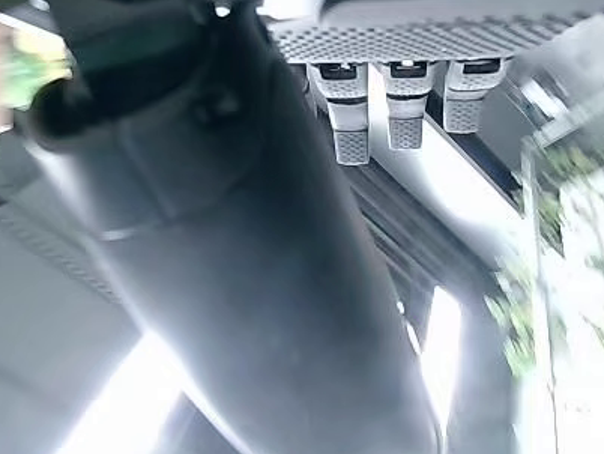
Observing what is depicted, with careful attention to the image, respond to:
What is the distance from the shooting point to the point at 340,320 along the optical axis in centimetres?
7.0

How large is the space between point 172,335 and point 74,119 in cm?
3.3

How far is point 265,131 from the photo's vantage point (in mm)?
58

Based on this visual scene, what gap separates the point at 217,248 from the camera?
0.063m

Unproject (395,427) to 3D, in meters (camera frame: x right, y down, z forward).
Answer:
(0.017, 0.035, 0.080)

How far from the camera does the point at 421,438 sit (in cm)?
8.4

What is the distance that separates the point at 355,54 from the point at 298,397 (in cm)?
6.2

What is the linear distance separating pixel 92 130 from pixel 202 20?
18mm

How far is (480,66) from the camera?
0.129m

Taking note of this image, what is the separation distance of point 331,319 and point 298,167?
0.024 meters

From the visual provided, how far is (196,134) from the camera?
0.183ft

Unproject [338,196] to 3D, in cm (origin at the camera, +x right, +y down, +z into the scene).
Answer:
(0.6, -0.5, 6.8)

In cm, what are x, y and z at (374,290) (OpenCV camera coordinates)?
(1.2, 1.0, 7.4)

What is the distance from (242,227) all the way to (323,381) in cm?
3.1

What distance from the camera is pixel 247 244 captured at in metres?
0.063

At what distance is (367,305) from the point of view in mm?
73

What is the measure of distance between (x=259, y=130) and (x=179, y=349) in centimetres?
3.6

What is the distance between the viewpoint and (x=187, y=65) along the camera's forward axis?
0.052 meters
